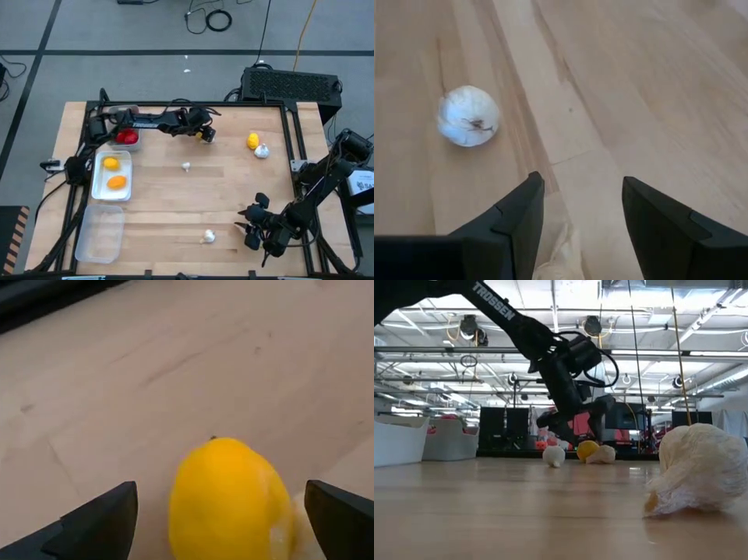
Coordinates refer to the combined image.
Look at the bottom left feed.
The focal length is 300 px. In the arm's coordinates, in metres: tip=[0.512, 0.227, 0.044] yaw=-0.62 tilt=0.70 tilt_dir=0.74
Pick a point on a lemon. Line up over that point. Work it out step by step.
Lemon: pixel (231, 519)
Where the gripper would land: (220, 498)
Gap right in the picture: about 0.002 m
Gap up in the picture: about -0.007 m
Picture right, in the arm's axes = (cos(yaw), sin(yaw)) = (cos(-0.62), sin(-0.62)) = (0.814, -0.581)
Picture up, in the arm's axes = (-sin(yaw), cos(yaw)) = (0.581, 0.814)
Move = gap right * picture right + gap up * picture up = 0.002 * (0.814, -0.581) + (-0.007) * (0.581, 0.814) = (-0.002, -0.007) m
Goal = tip + move = (0.512, 0.227) + (-0.002, -0.007) = (0.510, 0.220) m
Distance to move = sqrt((-0.002)^2 + (-0.007)^2) = 0.007 m
Lined up before the move (within 0.02 m)? 0.007 < 0.02, so yes
